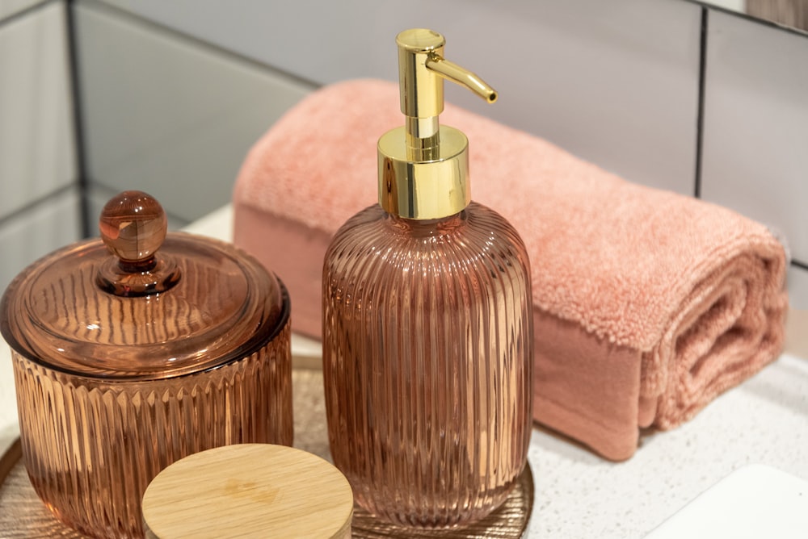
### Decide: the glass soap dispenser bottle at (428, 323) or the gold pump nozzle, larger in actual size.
The glass soap dispenser bottle

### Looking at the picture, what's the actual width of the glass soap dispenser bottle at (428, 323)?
About 7.6 cm

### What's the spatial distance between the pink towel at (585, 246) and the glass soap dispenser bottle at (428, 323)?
About 10.1 cm

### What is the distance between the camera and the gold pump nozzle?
About 60.1 cm

